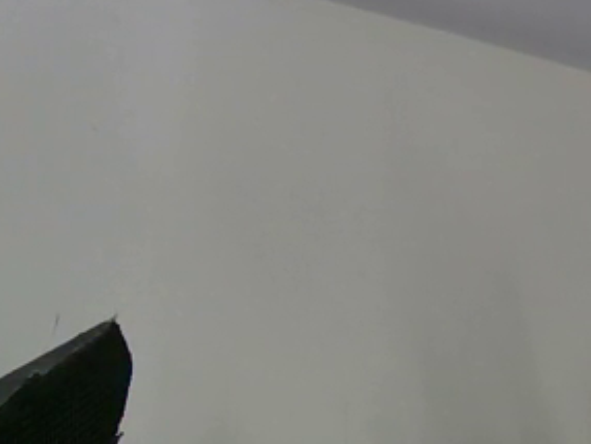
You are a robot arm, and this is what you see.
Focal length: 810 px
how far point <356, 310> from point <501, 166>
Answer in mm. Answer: around 209 mm
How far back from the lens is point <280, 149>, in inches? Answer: around 23 in
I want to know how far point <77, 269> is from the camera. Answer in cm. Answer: around 47 cm
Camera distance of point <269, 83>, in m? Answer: around 0.62 m
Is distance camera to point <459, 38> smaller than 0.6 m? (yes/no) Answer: no
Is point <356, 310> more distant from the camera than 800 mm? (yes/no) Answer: no
